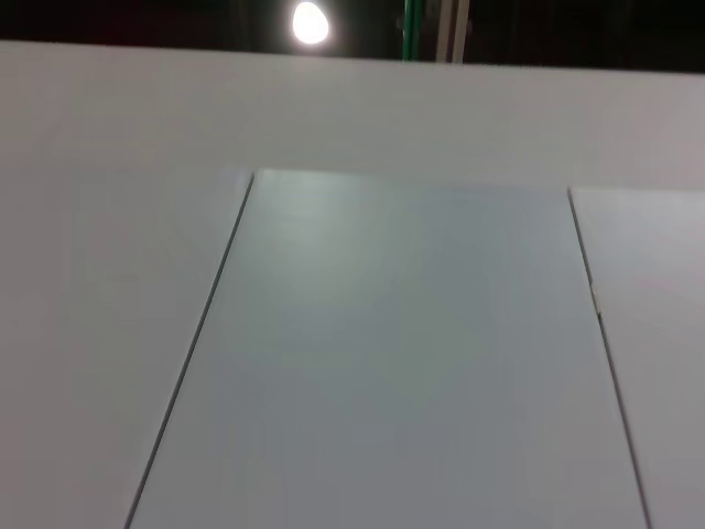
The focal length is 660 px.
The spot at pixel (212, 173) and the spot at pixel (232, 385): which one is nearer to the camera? The spot at pixel (232, 385)
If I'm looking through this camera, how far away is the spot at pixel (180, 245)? 602 mm
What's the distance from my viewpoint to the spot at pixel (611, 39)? 2133 mm
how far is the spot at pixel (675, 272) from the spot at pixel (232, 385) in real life 383 mm
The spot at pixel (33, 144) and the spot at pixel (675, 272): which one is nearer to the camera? The spot at pixel (675, 272)
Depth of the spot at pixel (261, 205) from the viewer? 643 mm
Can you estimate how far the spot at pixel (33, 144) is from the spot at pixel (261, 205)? 270 mm
